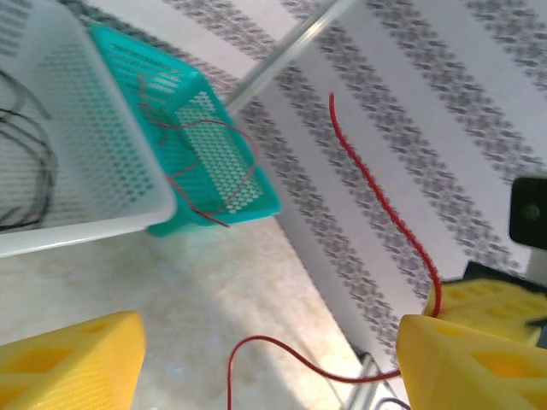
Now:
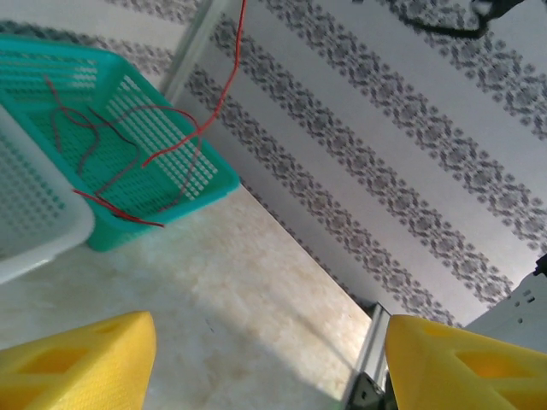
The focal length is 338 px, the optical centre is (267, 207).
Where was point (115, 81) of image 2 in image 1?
[192, 93]
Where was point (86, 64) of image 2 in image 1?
[173, 73]
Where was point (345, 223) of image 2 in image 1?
[356, 270]
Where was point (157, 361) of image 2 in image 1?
[186, 346]
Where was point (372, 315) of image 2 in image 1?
[362, 363]
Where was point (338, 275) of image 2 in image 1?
[337, 317]
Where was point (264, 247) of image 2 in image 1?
[282, 272]
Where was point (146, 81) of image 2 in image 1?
[218, 100]
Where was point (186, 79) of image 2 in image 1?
[243, 106]
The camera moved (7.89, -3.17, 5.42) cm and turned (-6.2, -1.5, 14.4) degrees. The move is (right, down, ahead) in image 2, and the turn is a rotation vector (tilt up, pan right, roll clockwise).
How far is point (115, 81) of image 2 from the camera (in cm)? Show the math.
Same point in image 1: (192, 93)
Lens distortion: small
Without the rotation = (192, 93) rotated by (6.2, 1.5, -14.4) degrees = (167, 74)
Disparity in x = 167 - 115 = 52 px
Pixels from centre = 167 - 267 = -100 px
Depth = (focal length · move right - pixels from centre · move ahead) / disparity = (338 · 7.89 - (-100) · 5.42) / 52 = (2666.82 - (-542)) / 52 = 3208.82 / 52 = 61.7 cm
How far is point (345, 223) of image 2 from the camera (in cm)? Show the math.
Same point in image 1: (356, 270)
Lens distortion: small
Without the rotation = (356, 270) rotated by (6.2, 1.5, -14.4) degrees = (373, 208)
Disparity in x = 373 - 345 = 28 px
Pixels from centre = 373 - 267 = 106 px
Depth = (focal length · move right - pixels from centre · move ahead) / disparity = (338 · 7.89 - 106 · 5.42) / 28 = (2666.82 - 574.52) / 28 = 2092.3 / 28 = 74.7 cm
